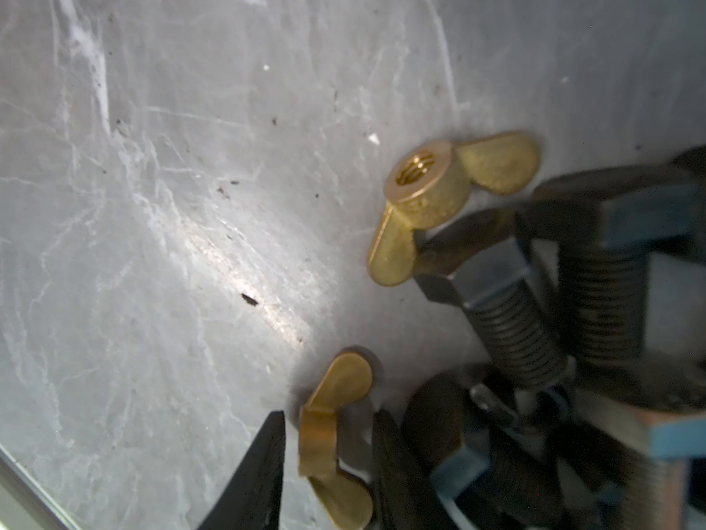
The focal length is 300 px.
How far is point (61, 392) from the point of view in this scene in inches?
4.49

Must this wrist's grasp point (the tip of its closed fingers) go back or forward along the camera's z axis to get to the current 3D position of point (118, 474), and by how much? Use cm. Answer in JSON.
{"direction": "forward", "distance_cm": 2.3}

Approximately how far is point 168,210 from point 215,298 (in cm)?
3.1

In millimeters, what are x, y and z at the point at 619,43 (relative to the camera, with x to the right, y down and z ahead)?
(61, -48, 73)

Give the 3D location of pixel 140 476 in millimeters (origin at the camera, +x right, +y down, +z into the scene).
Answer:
(-88, 82, 117)

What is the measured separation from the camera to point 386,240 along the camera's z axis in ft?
0.256

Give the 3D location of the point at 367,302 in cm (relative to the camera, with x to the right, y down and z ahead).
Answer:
(0.4, 1.1, 9.2)

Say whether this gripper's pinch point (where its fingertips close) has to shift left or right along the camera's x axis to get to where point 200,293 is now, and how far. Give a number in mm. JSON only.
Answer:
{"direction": "left", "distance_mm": 43}

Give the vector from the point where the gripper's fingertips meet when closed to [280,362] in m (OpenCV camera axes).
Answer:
(-0.016, -0.017, 0.004)

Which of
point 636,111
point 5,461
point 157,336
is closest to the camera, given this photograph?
point 636,111

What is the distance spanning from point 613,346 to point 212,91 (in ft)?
0.390

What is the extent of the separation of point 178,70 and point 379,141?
64 mm

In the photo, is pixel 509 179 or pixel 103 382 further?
pixel 103 382

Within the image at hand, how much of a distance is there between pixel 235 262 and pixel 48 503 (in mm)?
161

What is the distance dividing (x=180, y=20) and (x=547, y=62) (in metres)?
0.100

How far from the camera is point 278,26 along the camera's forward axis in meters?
0.079

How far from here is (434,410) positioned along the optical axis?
3.25 inches

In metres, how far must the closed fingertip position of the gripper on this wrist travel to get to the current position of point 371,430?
0.016

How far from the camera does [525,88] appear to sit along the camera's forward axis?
76 mm

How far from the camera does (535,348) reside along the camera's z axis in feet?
0.235

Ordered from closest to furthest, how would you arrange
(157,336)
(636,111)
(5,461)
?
(636,111)
(157,336)
(5,461)

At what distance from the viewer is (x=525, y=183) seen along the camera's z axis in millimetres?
77

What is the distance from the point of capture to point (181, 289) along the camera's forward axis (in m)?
0.098

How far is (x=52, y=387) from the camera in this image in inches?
4.50

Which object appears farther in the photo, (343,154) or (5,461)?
(5,461)

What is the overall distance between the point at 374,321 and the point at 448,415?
30mm
